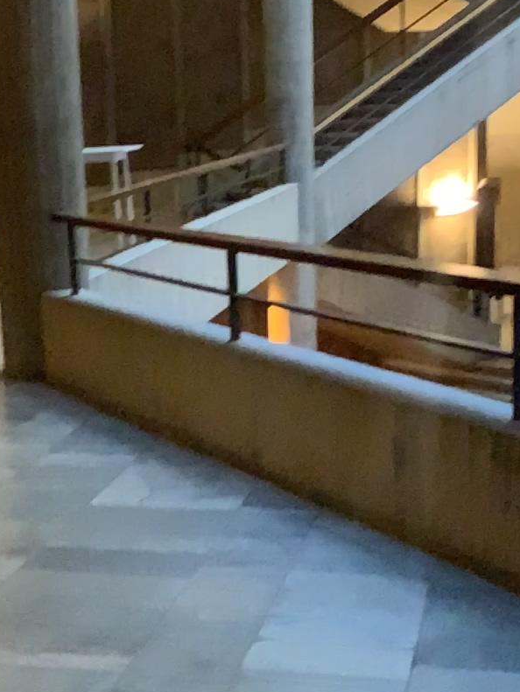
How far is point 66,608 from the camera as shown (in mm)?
4269

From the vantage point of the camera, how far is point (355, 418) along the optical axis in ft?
16.5

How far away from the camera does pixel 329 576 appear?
14.8 feet

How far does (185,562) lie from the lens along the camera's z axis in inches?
184
